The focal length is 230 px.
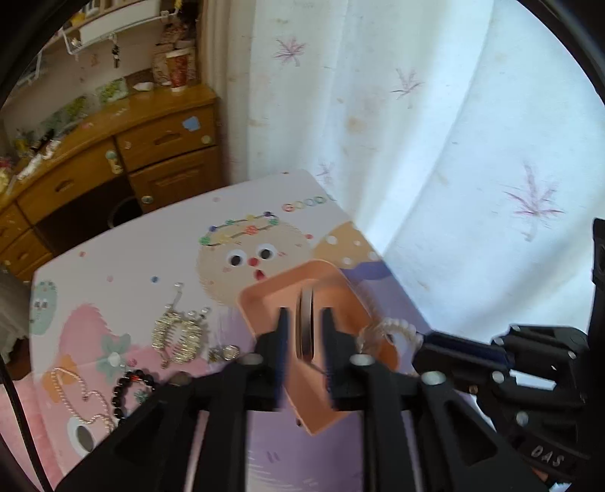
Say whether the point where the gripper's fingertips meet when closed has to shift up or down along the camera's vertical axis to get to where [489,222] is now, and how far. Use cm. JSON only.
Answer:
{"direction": "up", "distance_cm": 6.8}

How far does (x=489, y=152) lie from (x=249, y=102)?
40.7 cm

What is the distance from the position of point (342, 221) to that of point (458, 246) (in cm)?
21.7

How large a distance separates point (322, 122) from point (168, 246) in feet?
1.110

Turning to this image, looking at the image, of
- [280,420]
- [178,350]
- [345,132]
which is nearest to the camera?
[280,420]

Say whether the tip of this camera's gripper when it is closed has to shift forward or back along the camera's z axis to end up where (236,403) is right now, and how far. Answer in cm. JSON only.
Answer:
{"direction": "back", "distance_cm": 7.6}

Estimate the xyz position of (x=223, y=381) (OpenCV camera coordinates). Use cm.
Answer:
(-2.5, 4.0, 6.4)

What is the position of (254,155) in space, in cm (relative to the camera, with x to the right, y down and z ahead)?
(-10.2, -21.8, 46.3)

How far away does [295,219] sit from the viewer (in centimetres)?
39.0

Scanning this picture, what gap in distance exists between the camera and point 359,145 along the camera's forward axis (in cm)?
30.3

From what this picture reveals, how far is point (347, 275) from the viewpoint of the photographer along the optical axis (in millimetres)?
341

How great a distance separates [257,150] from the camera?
450 millimetres

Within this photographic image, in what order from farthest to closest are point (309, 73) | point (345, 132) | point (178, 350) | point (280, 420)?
point (309, 73), point (345, 132), point (178, 350), point (280, 420)

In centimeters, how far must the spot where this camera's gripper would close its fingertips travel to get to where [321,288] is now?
18.8

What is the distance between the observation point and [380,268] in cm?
35.6

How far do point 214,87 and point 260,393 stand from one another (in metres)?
0.863

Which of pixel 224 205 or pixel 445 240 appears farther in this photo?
pixel 224 205

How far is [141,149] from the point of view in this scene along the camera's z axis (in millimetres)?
550

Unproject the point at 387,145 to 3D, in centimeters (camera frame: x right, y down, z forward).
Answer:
(12.2, -15.9, 28.8)

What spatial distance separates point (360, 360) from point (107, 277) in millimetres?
388

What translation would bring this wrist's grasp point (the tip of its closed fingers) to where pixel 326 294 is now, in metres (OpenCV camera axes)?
(0.033, 0.016, 0.182)

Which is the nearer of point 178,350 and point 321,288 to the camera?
point 178,350

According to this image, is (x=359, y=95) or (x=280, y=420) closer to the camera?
(x=280, y=420)

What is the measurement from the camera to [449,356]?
0.298ft

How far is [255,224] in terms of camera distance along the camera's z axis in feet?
1.222

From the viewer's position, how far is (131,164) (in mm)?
563

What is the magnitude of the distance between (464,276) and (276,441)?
0.288 m
